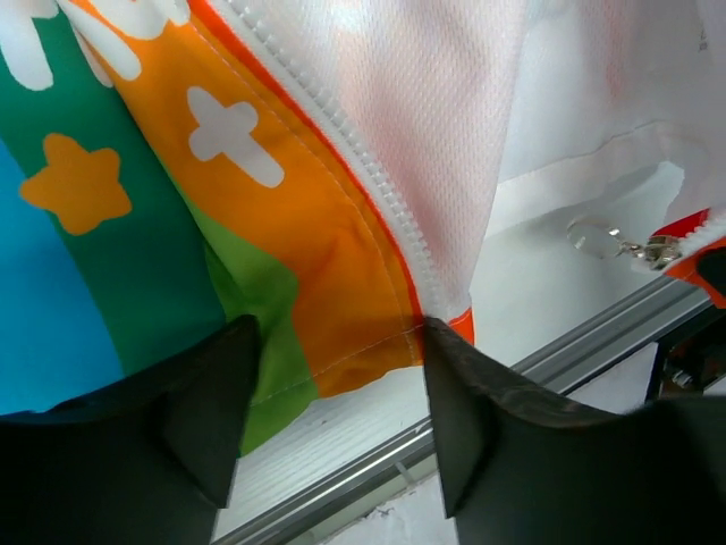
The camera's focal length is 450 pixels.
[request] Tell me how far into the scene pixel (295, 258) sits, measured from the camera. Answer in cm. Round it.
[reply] Depth: 13 centimeters.
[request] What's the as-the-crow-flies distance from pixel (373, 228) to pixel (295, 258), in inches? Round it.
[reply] About 1 inch, straight-line.
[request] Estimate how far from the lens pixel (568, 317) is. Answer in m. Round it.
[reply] I'd say 0.25 meters.
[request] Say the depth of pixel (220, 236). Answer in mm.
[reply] Approximately 127 millimeters.
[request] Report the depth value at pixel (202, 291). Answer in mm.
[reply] 137 millimeters.
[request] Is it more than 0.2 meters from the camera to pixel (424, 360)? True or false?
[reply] False.
